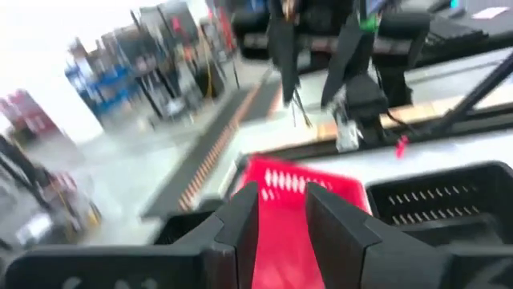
The arm's lateral step to align the jaws with the red basket @ 285,236 is 19 mm to the right.
The vertical component of the red basket @ 285,236's offset from the gripper axis, in the wrist image, is 133 mm down.
Measured from the camera, the red basket @ 285,236 is 283 mm away.
